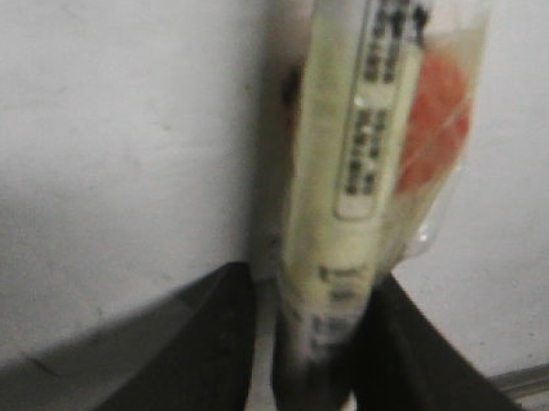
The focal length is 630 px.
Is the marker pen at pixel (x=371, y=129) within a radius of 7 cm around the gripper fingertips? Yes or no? Yes.
